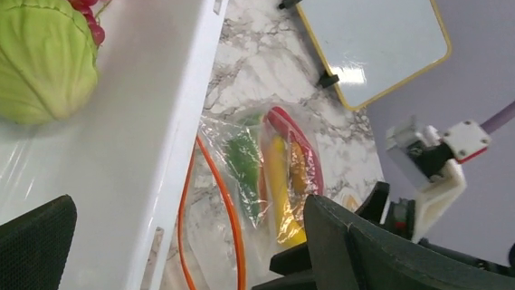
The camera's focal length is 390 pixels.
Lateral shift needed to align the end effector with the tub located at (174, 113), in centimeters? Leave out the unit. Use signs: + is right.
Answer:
-1.4
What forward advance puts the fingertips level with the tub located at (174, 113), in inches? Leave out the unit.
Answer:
4.0
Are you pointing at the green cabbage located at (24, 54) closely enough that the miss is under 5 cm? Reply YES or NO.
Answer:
NO
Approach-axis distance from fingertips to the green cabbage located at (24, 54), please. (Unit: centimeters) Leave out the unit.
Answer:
13.0
